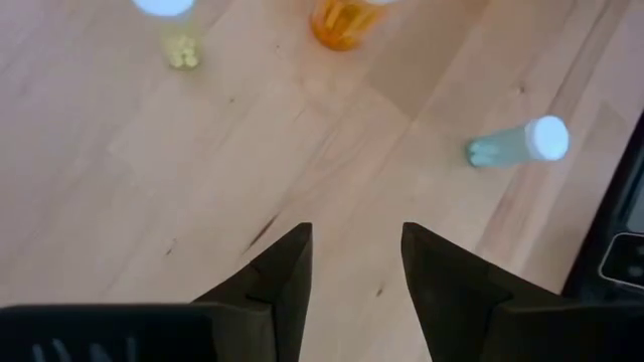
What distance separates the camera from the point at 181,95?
0.633ft

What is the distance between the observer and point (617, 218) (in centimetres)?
28.4

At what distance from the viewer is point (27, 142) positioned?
170 mm

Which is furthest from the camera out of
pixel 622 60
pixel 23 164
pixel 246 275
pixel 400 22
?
pixel 622 60

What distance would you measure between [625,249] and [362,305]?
215 mm

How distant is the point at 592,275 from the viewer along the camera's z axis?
26.1 centimetres

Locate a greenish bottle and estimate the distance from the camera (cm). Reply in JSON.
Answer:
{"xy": [518, 144], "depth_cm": 19.8}

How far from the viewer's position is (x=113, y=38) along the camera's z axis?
0.604 feet

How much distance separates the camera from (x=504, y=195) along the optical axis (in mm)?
256

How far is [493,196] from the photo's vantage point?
0.25 m

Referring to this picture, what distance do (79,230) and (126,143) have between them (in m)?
0.05

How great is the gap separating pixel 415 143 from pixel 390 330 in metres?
0.13

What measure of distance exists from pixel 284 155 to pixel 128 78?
0.10 metres

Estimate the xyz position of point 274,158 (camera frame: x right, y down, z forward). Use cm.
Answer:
(-3.2, -1.6, 20.6)

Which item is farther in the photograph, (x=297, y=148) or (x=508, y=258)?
(x=508, y=258)

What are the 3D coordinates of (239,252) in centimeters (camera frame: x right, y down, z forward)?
(-5.2, 4.2, 19.7)

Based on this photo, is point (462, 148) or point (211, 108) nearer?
point (211, 108)

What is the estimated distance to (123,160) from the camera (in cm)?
18.2
